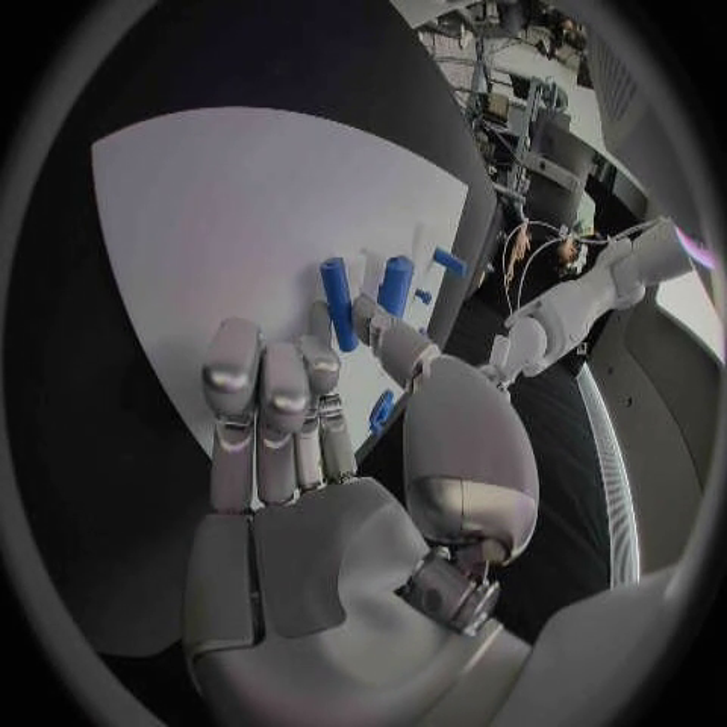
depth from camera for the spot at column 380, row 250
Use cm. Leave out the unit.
16.7
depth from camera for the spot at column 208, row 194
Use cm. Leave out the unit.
6.0
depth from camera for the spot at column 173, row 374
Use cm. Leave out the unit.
7.8
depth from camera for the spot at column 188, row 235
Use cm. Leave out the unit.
6.1
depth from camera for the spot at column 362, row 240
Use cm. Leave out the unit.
14.4
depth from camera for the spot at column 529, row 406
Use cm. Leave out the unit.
135.9
